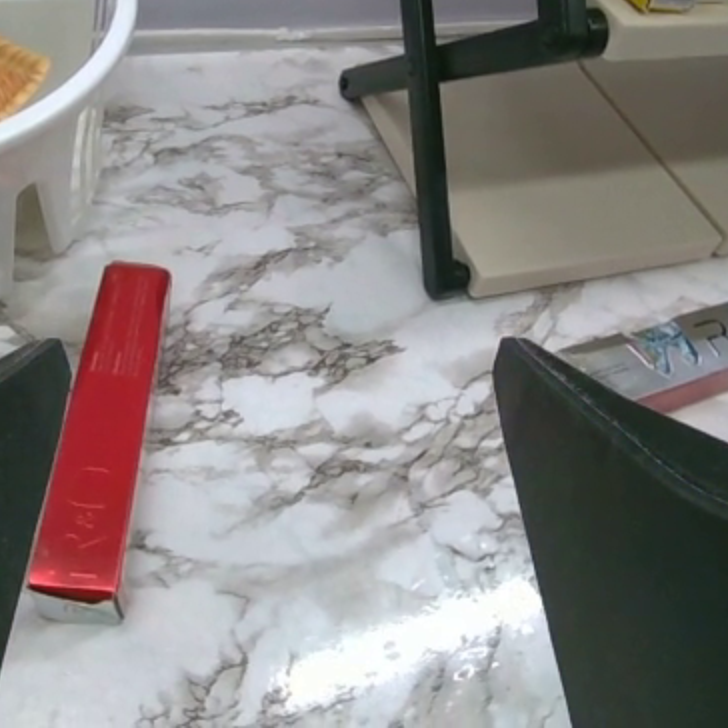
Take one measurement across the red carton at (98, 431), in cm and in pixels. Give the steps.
Real span ≈ 19.0 cm
Opposite edges: (72, 619), (123, 263)
Apparent span = √((123 − 72)² + (619 − 263)²) = 360 px
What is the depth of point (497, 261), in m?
0.555
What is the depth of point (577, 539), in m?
0.106
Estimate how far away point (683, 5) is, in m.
0.401
